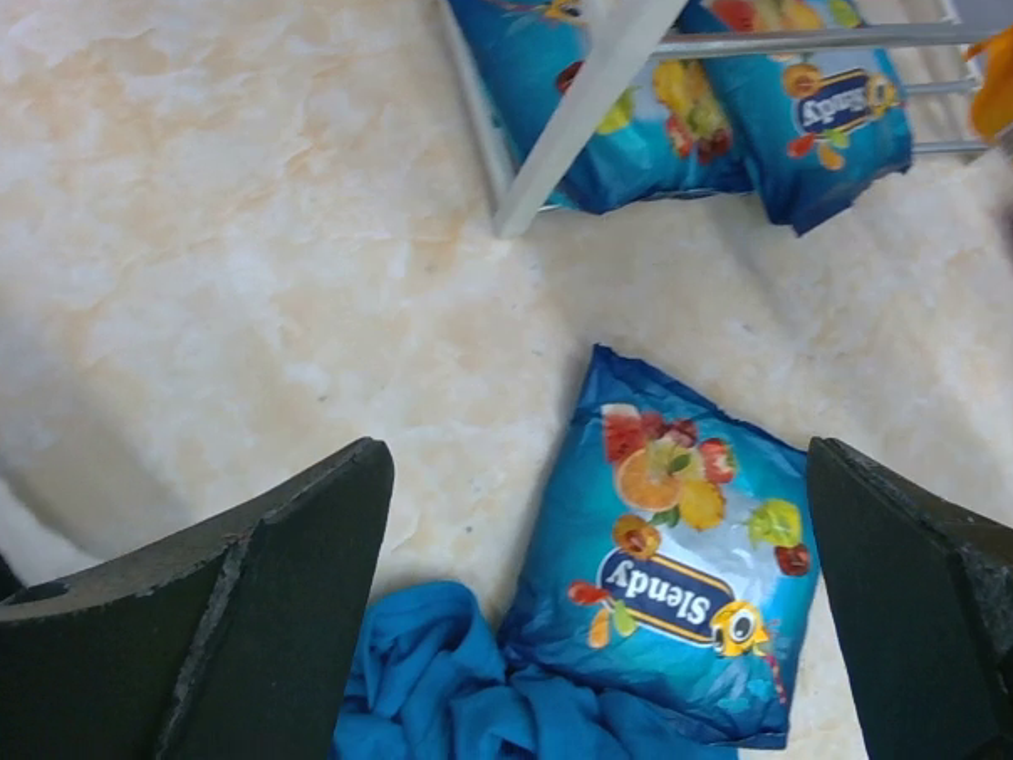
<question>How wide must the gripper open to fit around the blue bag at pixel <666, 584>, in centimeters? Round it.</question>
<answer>About 17 centimeters.</answer>
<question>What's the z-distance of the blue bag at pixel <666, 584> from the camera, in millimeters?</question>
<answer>Its depth is about 397 millimeters.</answer>
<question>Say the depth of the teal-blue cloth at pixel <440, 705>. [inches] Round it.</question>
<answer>Roughly 14 inches.</answer>
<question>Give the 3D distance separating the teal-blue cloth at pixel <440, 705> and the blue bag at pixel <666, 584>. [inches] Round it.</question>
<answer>Around 5 inches.</answer>
